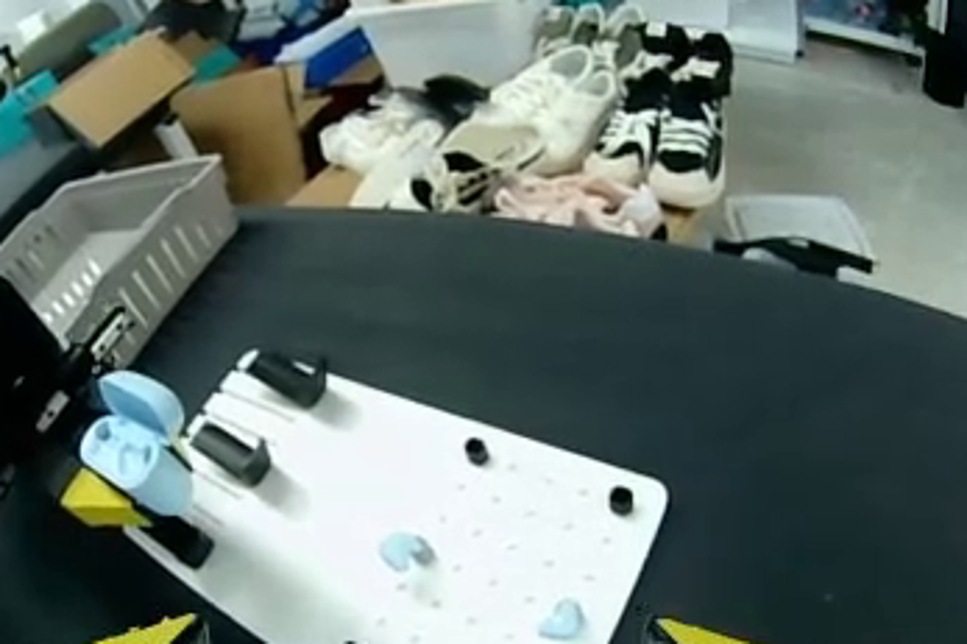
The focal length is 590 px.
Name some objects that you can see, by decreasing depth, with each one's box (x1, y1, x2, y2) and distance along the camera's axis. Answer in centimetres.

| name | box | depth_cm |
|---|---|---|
| cardboard box | [173, 67, 307, 204] | 147.3 |
| cardboard box | [45, 33, 192, 148] | 114.3 |
| black sneaker | [582, 64, 672, 187] | 77.1 |
| black sneaker | [647, 81, 725, 209] | 71.3 |
| black rubber peg | [248, 351, 329, 410] | 34.7 |
| black rubber peg | [192, 421, 273, 485] | 32.1 |

